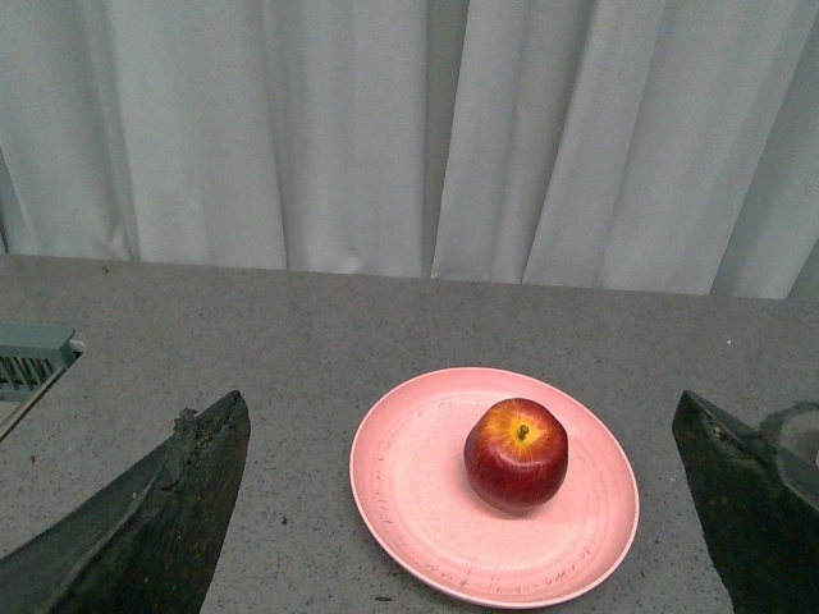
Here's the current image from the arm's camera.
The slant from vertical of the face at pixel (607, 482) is 56°.
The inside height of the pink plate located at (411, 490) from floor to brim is 2.3 centimeters.
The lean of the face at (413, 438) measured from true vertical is 81°.
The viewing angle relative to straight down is 57°.
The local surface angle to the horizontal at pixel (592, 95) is 90°.
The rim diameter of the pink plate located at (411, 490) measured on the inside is 21.5 centimeters.
